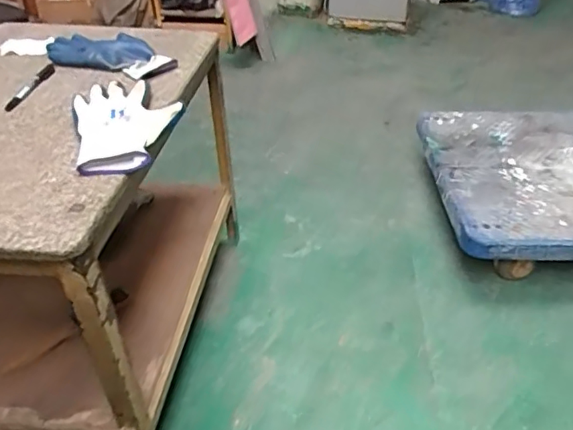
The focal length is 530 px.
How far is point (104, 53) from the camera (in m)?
0.860
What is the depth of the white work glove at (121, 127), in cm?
69.5
